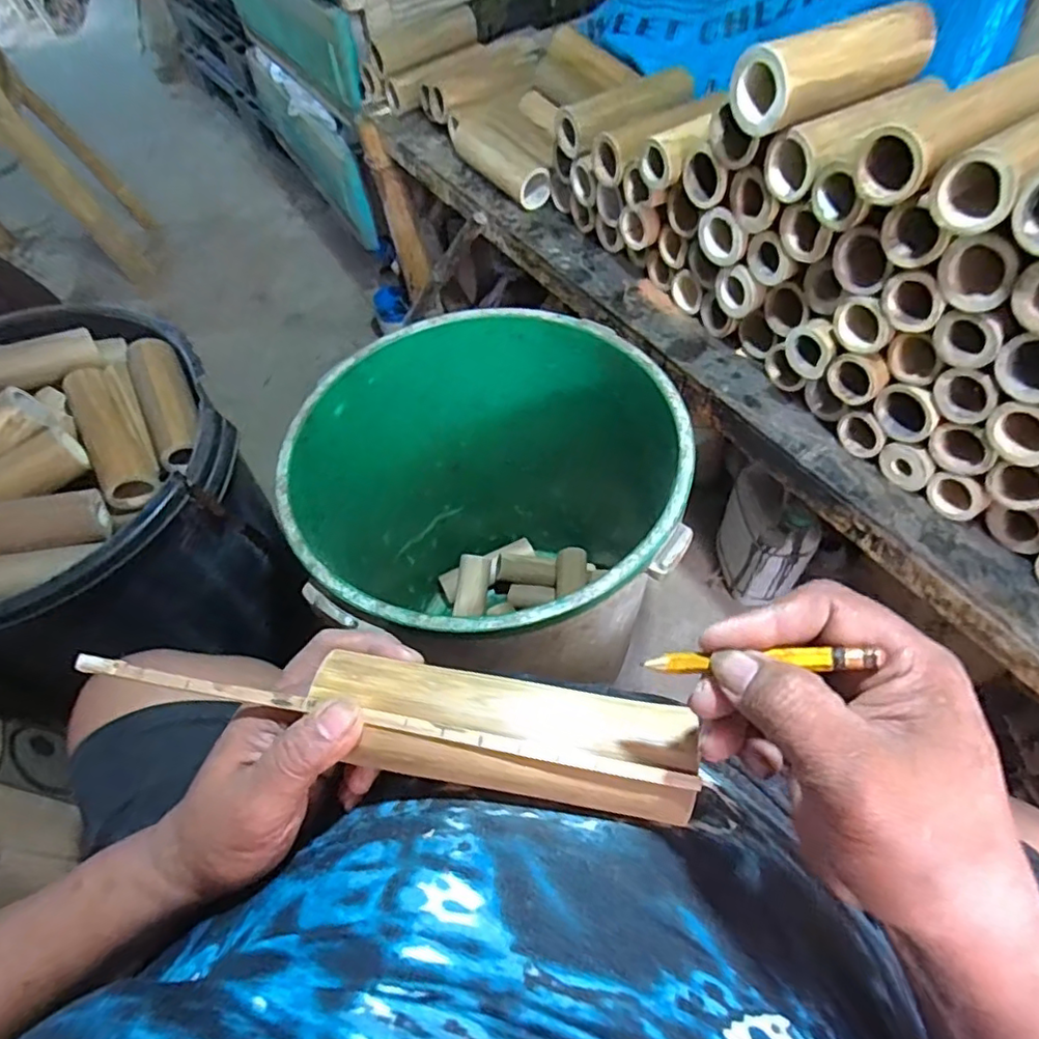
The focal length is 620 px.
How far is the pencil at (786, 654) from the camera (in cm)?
22.5
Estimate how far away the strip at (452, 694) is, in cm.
27.9
